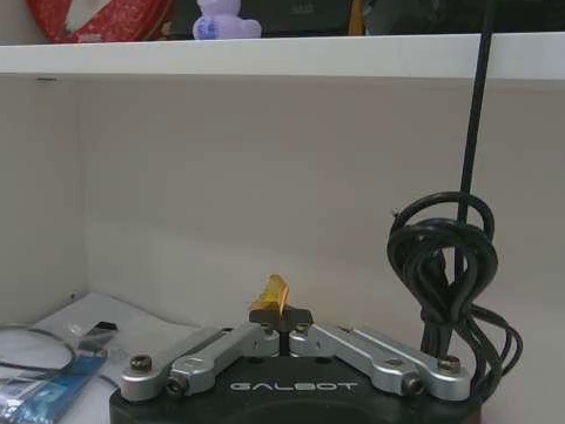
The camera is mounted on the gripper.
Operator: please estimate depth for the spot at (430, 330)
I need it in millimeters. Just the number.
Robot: 209
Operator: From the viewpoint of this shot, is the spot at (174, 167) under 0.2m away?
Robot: No
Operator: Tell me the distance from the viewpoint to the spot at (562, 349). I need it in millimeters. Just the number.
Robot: 447
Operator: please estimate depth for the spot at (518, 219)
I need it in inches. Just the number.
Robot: 17.2
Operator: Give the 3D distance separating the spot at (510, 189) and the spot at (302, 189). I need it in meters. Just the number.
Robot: 0.204
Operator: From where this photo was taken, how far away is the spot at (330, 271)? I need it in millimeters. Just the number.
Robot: 522
